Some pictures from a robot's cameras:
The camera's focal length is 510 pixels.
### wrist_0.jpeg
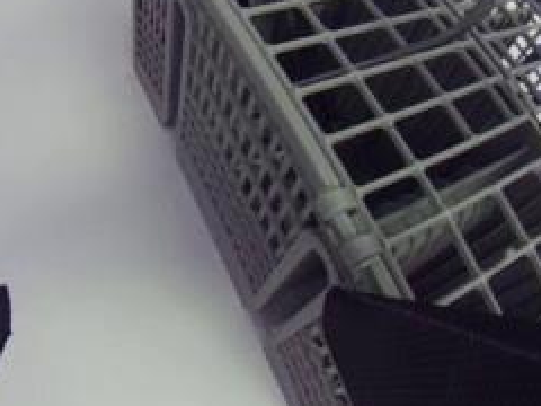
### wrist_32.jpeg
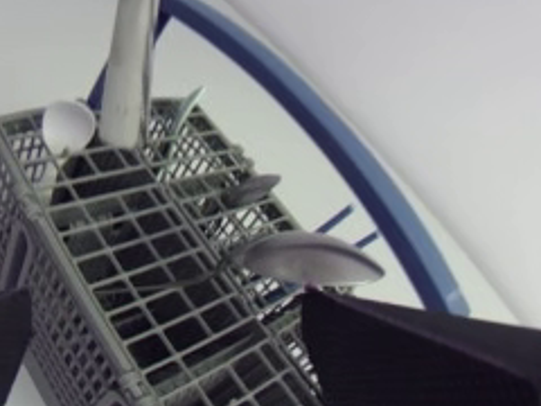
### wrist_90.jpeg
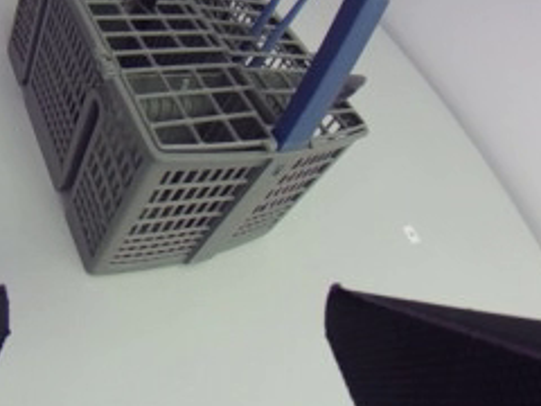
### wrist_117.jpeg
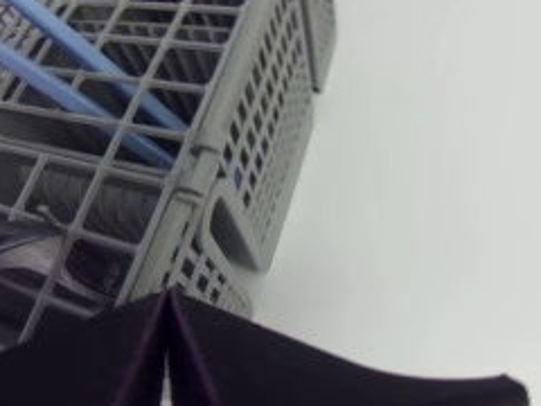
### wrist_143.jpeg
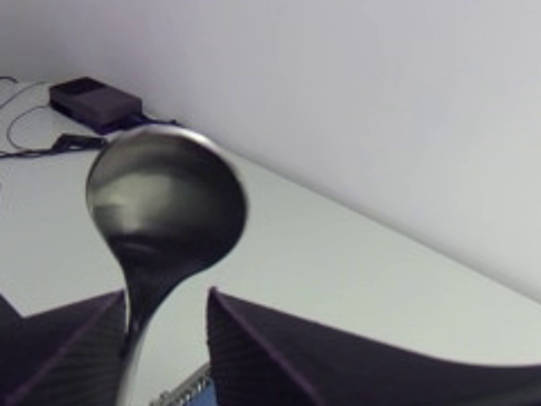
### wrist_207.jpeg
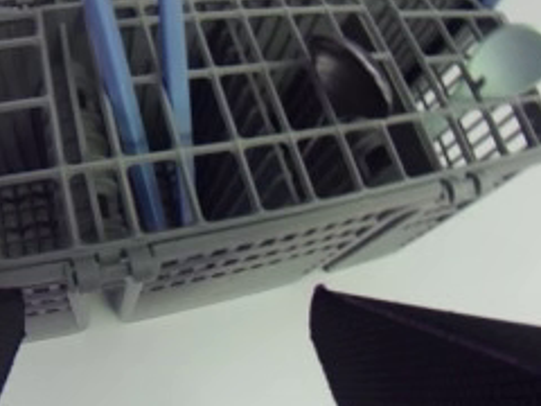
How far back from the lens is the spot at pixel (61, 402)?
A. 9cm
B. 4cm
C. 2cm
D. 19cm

D

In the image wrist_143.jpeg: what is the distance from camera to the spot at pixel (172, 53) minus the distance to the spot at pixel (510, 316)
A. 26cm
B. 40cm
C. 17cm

B

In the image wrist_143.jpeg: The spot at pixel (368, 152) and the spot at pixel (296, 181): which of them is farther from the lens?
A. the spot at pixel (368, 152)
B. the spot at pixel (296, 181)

B

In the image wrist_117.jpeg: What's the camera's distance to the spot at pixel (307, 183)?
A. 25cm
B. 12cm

A

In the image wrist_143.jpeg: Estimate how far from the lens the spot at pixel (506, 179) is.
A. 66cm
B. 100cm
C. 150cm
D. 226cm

A

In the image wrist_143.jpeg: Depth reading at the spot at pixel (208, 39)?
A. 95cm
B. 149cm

A

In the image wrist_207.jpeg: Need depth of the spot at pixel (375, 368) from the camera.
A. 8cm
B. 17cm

A

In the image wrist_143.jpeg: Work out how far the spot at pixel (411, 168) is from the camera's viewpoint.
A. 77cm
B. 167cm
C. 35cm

A

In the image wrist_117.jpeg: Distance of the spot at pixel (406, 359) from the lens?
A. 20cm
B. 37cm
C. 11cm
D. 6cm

A

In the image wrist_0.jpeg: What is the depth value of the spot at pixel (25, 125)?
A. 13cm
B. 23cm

B

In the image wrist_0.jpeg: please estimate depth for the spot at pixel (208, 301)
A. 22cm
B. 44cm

A

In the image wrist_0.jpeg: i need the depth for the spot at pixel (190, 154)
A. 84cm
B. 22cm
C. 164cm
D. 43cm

B

